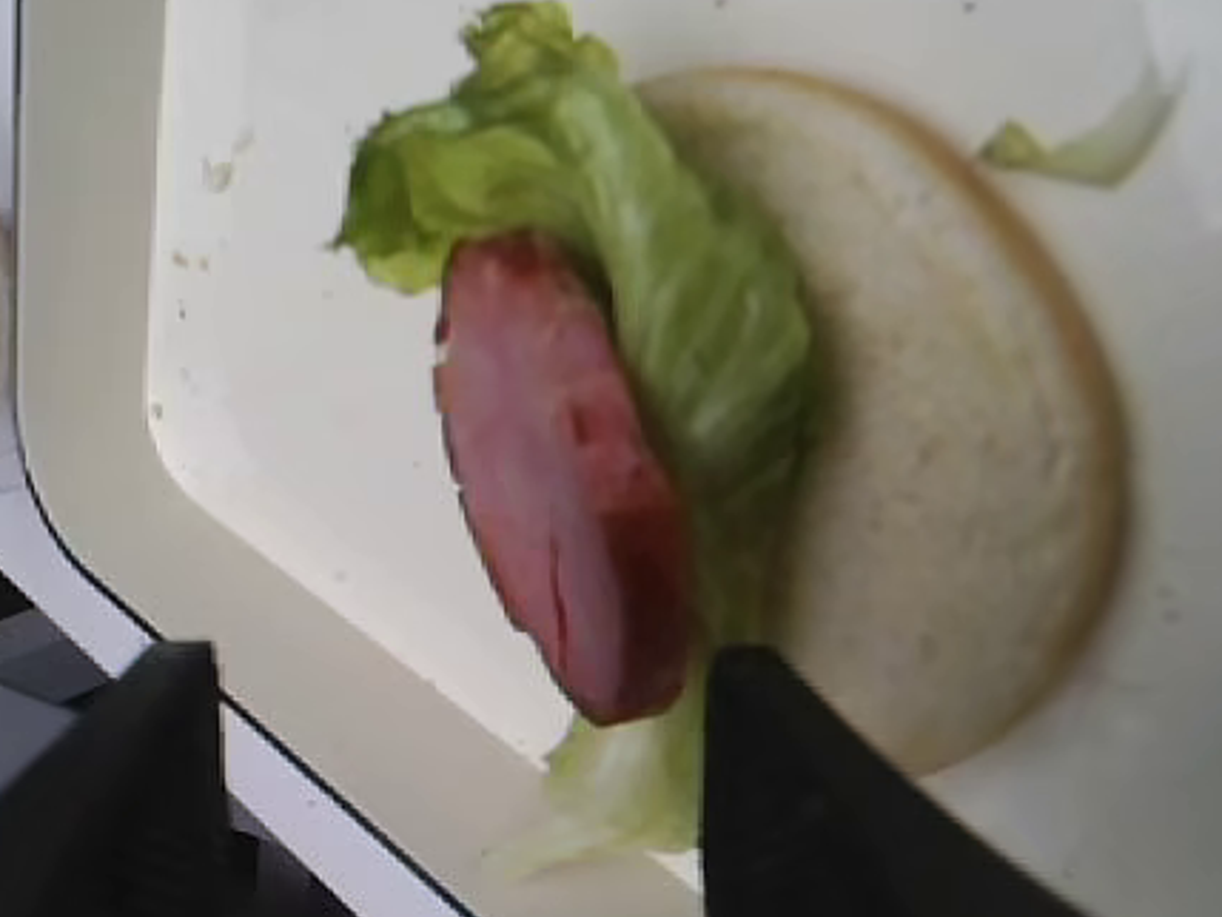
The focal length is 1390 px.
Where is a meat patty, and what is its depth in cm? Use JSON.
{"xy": [576, 514], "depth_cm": 14.8}
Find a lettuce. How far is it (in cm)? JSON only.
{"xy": [545, 143], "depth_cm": 15.1}
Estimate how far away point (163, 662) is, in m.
0.113
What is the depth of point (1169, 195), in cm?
14.1
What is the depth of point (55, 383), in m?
0.275
